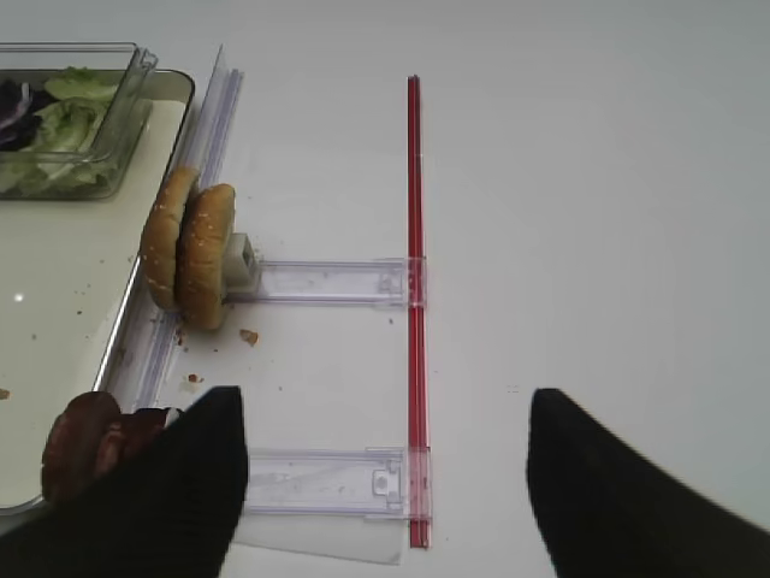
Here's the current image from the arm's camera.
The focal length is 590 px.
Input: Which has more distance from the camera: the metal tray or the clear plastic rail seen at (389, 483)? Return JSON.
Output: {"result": "metal tray"}
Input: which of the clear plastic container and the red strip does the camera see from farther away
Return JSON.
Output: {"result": "clear plastic container"}
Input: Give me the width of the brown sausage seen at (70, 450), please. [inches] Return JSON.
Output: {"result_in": 0.9}
